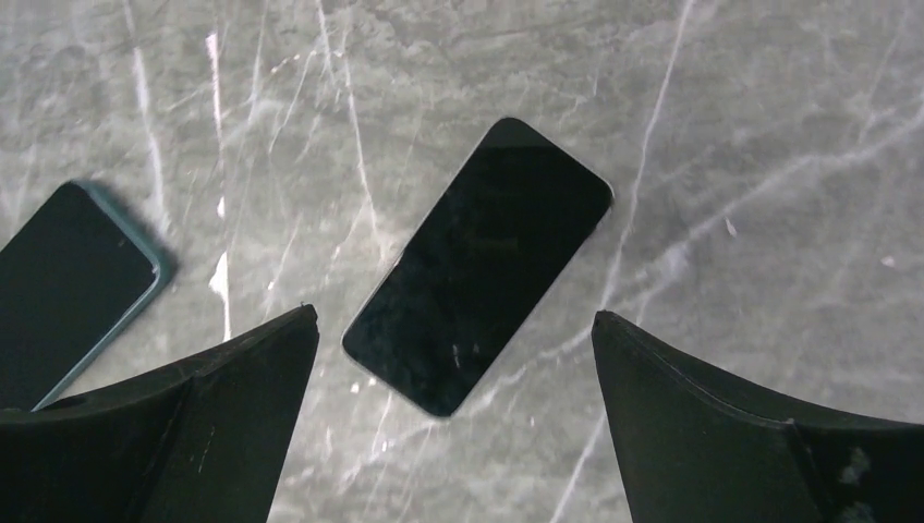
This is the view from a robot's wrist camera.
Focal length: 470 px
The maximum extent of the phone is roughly 14.8 cm.
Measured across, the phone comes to 7.0 cm.
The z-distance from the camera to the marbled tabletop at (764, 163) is 22.7 cm.
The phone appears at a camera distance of 23.6 cm.
